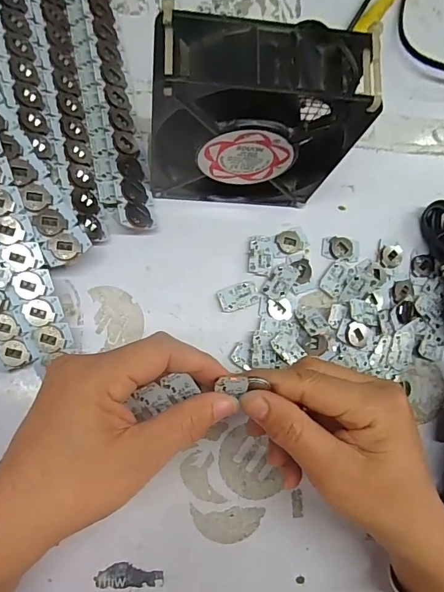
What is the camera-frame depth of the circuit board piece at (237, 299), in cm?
30.9
